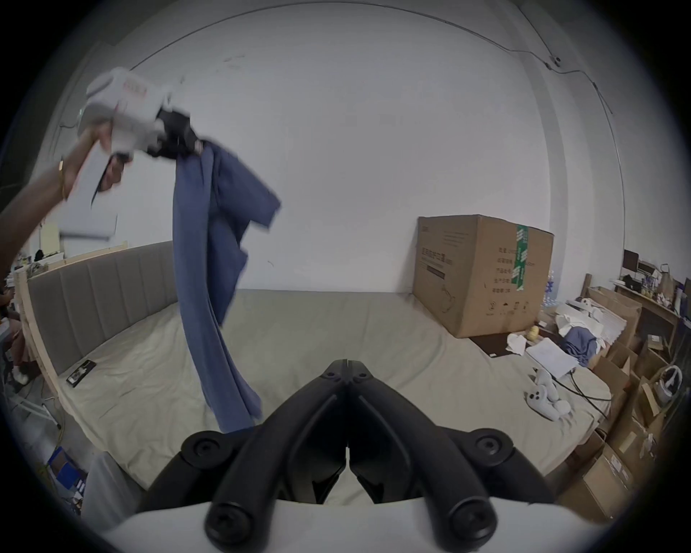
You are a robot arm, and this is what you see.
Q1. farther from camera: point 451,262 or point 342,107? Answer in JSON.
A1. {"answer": "point 342,107"}

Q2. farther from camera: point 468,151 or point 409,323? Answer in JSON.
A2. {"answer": "point 468,151"}

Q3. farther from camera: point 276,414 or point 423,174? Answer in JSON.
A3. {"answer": "point 423,174"}

